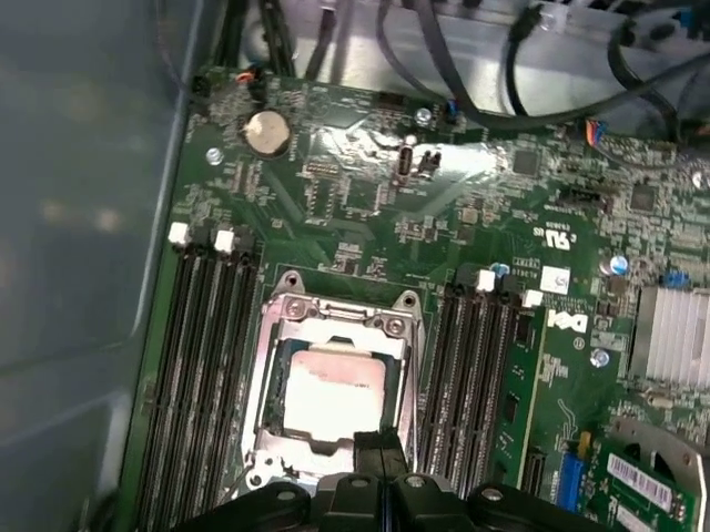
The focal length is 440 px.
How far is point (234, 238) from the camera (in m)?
0.194
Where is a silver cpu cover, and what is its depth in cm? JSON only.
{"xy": [336, 365], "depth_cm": 19.7}
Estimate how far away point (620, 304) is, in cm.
20.5
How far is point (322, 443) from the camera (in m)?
0.197
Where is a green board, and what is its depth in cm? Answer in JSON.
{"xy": [366, 235], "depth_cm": 20.8}
